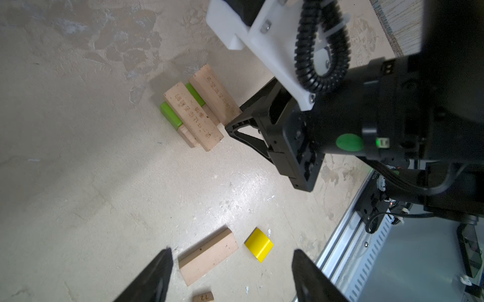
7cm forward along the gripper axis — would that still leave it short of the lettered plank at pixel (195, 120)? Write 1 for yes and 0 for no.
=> 1
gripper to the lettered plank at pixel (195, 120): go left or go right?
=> Left
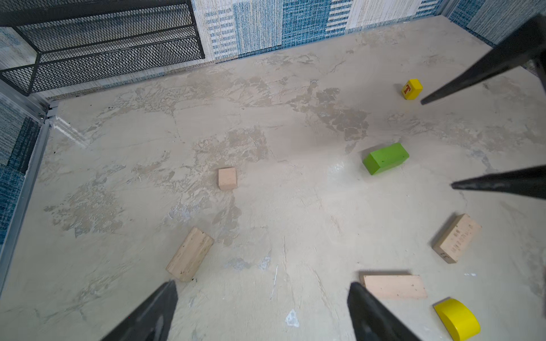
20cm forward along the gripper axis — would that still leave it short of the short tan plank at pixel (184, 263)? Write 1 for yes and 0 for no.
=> 0
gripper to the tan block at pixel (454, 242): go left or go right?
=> Right
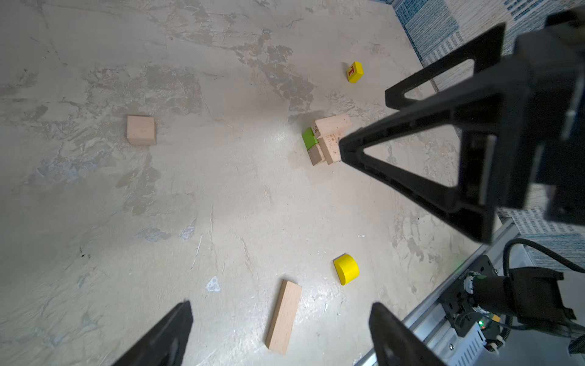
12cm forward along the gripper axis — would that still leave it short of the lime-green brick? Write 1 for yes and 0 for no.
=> 1
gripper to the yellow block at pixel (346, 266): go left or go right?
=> Right
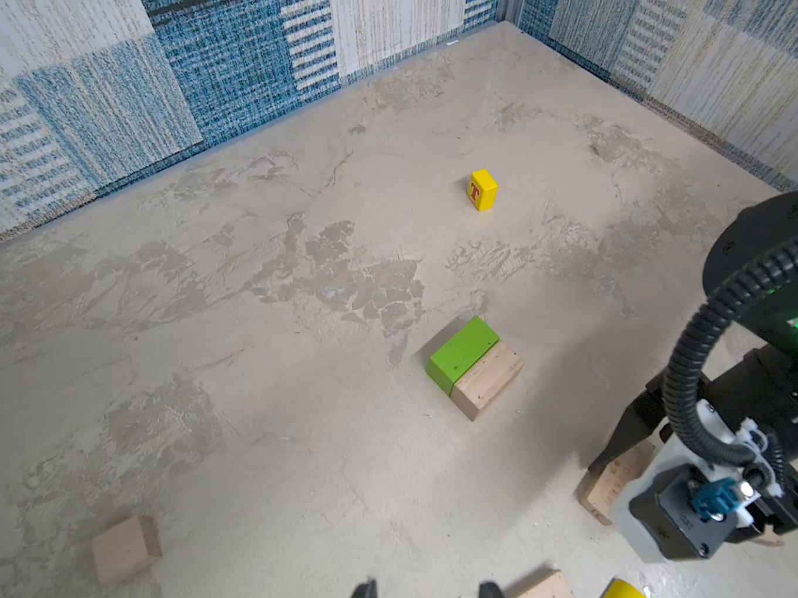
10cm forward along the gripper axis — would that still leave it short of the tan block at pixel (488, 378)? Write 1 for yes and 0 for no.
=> 1
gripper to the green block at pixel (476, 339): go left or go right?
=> Right
